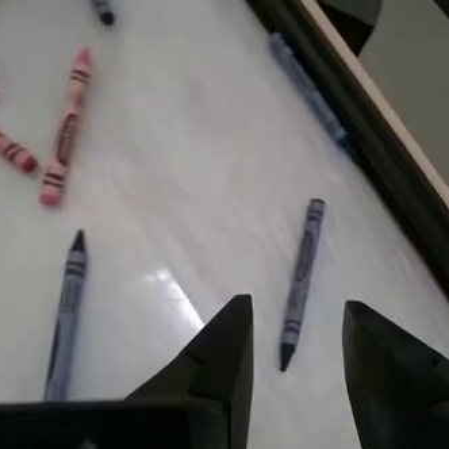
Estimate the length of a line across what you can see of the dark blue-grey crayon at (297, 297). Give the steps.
Real size ≈ 9.8 cm
Edge pixels: (283, 371), (317, 199)
Size in pixels = sqrt((317 - 283)^2 + (371 - 199)^2) = 175 px
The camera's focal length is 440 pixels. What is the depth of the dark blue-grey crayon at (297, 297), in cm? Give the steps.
Depth = focal length * real size / size in pixels = 440 * 9.8 / 175 = 24.6 cm
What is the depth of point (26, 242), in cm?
22.0
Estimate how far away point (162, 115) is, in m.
0.263
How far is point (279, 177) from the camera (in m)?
0.259
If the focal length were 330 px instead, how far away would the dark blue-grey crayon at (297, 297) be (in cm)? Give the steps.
Depth = focal length * real size / size in pixels = 330 * 9.8 / 175 = 18.5 cm
